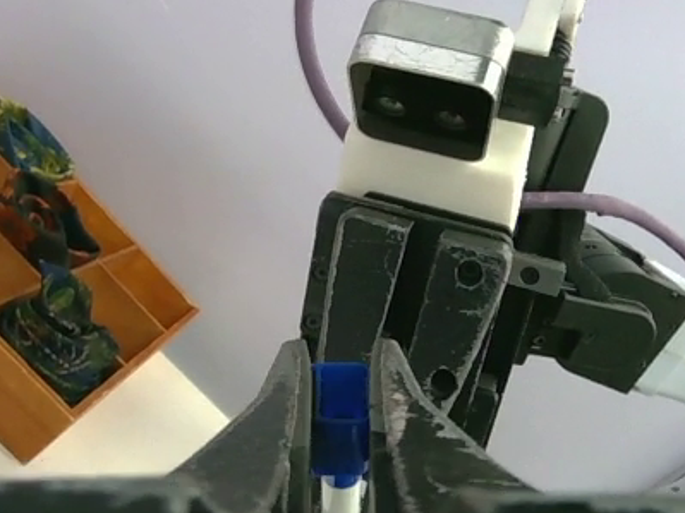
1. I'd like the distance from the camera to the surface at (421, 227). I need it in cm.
20.2 cm
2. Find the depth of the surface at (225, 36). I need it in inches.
25.4 in
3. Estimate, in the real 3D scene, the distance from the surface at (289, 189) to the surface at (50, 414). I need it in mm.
336 mm
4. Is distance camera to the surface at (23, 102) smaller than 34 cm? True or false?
False
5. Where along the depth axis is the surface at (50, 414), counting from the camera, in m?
0.410 m
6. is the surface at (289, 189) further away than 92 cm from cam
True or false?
False
